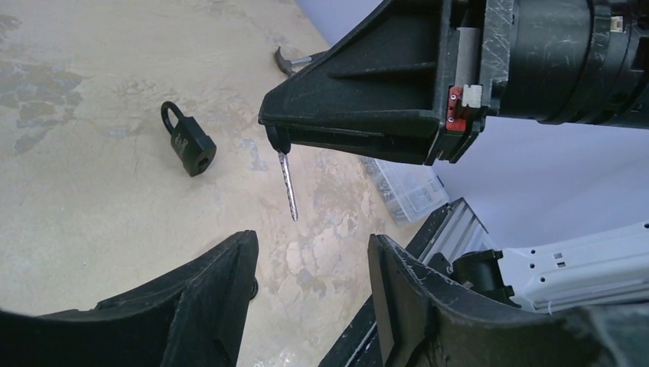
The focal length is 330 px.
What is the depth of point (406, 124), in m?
0.134
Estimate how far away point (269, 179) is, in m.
0.466
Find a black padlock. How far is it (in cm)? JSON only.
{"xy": [192, 144], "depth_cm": 36.5}
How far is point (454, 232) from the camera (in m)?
0.674
